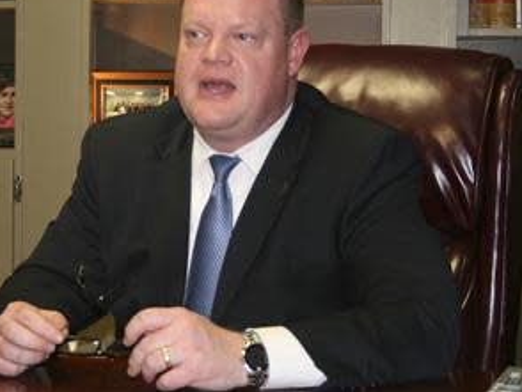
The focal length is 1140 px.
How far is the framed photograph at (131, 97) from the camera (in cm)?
349.2
